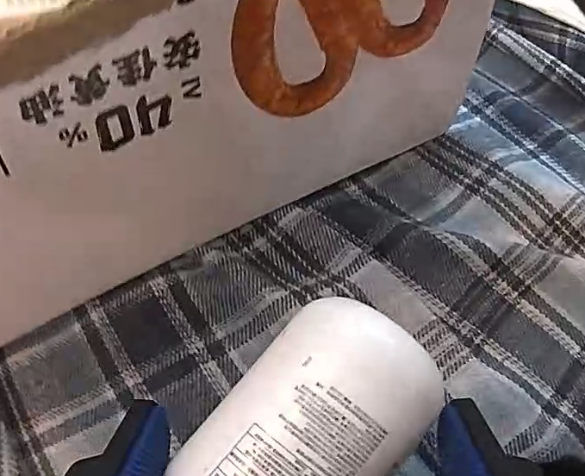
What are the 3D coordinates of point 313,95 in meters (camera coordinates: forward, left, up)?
(0.142, -0.006, 0.039)

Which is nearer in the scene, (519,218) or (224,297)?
(224,297)

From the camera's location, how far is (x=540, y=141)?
0.208 meters

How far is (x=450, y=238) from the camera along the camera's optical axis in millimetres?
165

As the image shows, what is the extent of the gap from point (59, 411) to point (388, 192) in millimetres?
130

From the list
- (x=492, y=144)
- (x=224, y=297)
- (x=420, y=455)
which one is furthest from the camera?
(x=492, y=144)

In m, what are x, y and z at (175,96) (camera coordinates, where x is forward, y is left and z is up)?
(0.118, 0.027, 0.033)

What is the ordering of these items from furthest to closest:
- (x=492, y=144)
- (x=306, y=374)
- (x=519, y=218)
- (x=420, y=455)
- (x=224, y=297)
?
(x=492, y=144) → (x=519, y=218) → (x=224, y=297) → (x=420, y=455) → (x=306, y=374)

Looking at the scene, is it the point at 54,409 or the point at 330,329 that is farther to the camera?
the point at 54,409

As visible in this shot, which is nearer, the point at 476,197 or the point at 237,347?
the point at 237,347

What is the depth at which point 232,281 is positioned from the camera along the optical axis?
158mm

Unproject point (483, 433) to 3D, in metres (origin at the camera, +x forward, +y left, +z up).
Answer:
(0.094, -0.037, -0.038)

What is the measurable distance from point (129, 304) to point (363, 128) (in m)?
0.091

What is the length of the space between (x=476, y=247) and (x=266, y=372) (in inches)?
3.55

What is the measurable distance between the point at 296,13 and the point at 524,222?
0.111m

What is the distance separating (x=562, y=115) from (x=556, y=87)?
0.54 inches

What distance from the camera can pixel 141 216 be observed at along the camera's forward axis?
0.139 metres

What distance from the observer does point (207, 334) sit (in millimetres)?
150

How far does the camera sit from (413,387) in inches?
4.09

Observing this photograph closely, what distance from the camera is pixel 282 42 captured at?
12.3 cm

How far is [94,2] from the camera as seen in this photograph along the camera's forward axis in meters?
0.089

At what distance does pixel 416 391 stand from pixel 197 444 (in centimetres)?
4.7

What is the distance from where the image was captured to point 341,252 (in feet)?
0.536
